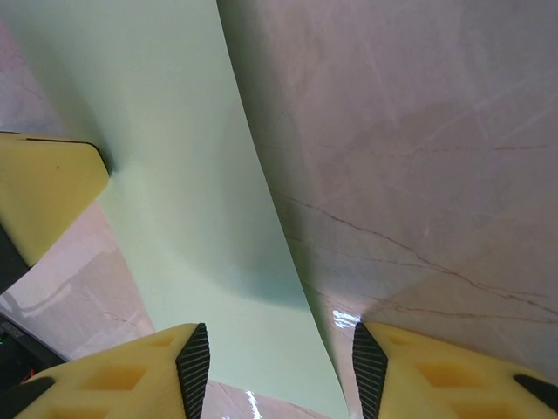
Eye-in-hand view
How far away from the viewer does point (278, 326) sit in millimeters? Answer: 112 mm
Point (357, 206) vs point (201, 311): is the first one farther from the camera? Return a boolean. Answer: false
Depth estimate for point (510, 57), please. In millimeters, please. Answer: 51 mm
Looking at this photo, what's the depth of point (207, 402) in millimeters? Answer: 174 mm
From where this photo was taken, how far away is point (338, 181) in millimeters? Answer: 76 mm
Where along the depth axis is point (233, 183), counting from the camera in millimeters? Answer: 95 mm
